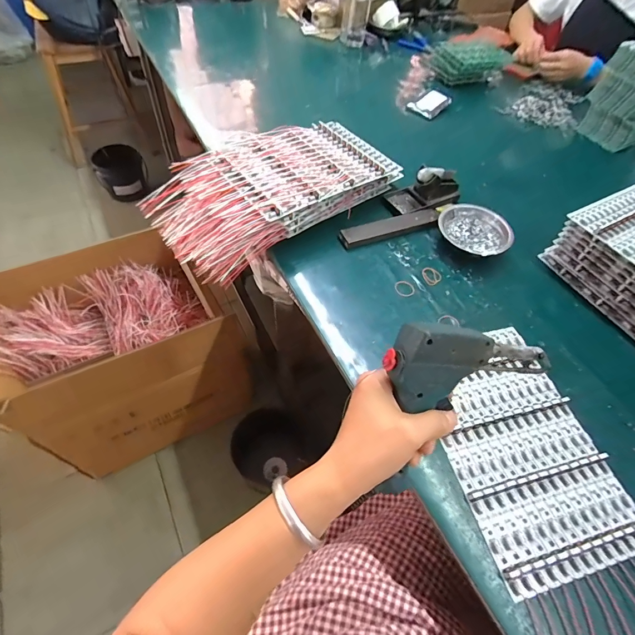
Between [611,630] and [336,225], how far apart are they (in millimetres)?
665

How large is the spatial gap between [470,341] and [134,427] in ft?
2.795

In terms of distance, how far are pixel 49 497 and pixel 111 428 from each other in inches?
13.97

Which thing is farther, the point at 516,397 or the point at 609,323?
the point at 609,323

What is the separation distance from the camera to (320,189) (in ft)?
1.992

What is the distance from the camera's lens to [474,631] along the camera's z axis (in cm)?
46.1

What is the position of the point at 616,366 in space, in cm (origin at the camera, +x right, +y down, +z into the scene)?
(43.6, 7.1, 54.3)

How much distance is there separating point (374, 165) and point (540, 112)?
0.755 m

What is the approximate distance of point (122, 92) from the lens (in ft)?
5.510

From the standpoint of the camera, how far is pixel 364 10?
1.235 metres

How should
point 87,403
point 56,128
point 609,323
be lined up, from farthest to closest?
point 56,128 → point 87,403 → point 609,323

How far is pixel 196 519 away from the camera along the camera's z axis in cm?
104.5

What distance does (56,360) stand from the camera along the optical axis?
2.895ft

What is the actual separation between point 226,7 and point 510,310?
5.120ft

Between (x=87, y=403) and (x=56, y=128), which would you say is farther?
(x=56, y=128)

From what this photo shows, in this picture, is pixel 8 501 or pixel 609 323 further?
pixel 8 501

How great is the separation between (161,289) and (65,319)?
0.251 meters

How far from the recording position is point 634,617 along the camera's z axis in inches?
14.71

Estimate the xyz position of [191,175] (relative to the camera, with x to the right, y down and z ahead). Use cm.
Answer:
(-20.8, -23.2, 61.3)

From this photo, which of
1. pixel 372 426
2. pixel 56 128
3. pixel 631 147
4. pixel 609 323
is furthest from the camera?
pixel 56 128

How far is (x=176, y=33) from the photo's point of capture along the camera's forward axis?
1440mm

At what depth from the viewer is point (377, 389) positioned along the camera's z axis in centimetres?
29.6

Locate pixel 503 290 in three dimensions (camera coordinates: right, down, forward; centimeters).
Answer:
(30.4, -4.4, 61.0)
